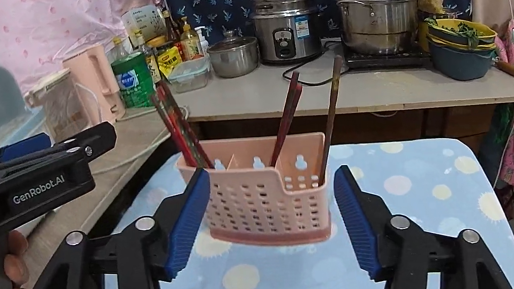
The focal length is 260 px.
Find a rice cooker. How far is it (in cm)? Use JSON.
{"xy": [285, 18], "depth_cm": 81.7}
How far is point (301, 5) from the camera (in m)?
0.826
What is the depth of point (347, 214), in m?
0.097
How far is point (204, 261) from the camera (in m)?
0.322
